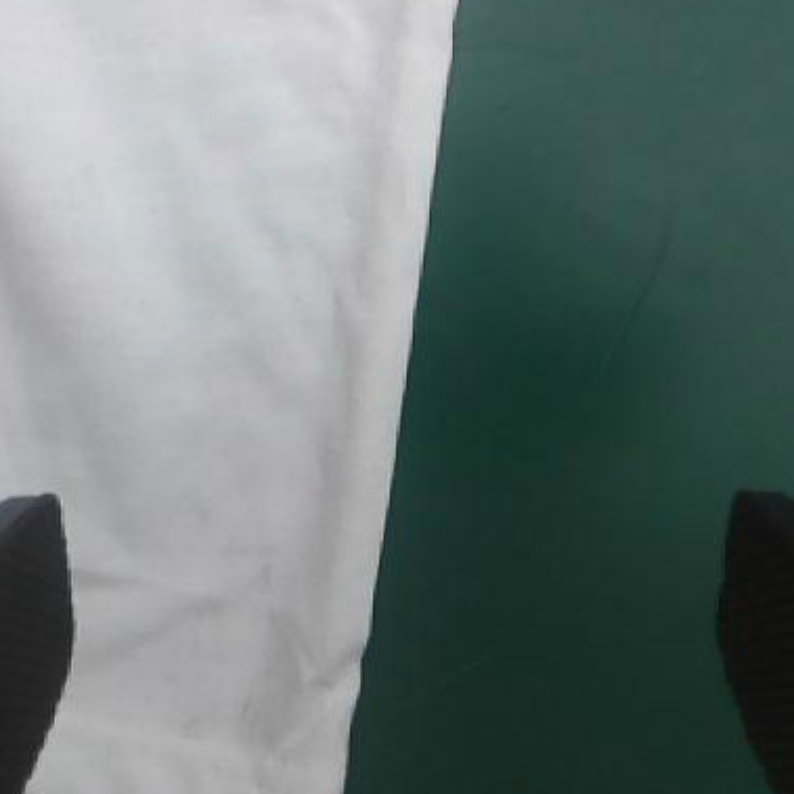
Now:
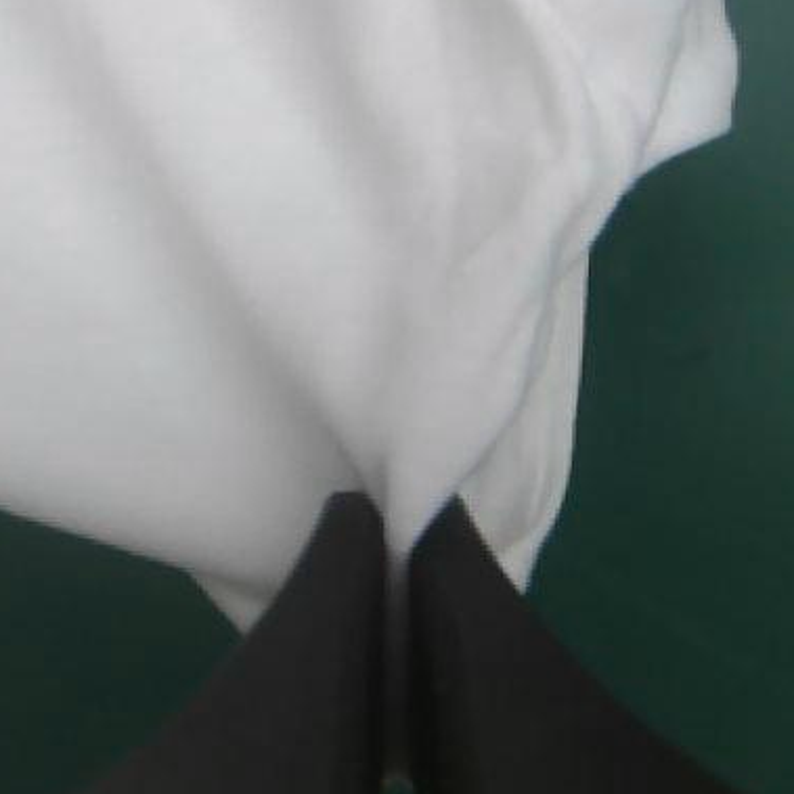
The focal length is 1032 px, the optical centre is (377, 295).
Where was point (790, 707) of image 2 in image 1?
[695, 277]
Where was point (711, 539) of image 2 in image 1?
[600, 101]
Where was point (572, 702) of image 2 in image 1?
on the gripper
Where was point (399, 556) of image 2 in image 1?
on the gripper
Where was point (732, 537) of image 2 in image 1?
[620, 95]
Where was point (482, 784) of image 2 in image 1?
on the gripper
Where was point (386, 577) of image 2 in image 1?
on the gripper
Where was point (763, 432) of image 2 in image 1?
out of view
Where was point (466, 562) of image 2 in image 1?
on the gripper
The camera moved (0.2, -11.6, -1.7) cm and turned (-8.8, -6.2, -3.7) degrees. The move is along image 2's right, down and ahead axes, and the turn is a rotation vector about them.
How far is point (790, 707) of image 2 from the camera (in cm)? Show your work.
In image 1: (695, 277)
Lens distortion: small
With the camera's turn undone = (695, 277) rotated by (8.8, 6.2, 3.7) degrees = (833, 138)
Parallax in y = 138 − 707 = -569 px
Pixels from centre = 138 − 295 = -157 px
Depth = (focal length × move down − pixels from centre × move ahead) / parallax = (1032 × (-11.6) − (-157) × (-1.7)) / (-569) = (-11971.2 − 266.9) / (-569) = -12238.1 / (-569) = 21.5 cm
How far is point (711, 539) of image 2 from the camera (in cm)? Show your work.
In image 1: (600, 101)
Lens distortion: small
With the camera's turn undone = (600, 101) rotated by (8.8, 6.2, 3.7) degrees = (751, -58)
Parallax in y = -58 − 539 = -597 px
Pixels from centre = -58 − 295 = -353 px
Depth = (focal length × move down − pixels from centre × move ahead) / parallax = (1032 × (-11.6) − (-353) × (-1.7)) / (-597) = (-11971.2 − 600.1) / (-597) = -12571.3 / (-597) = 21.1 cm
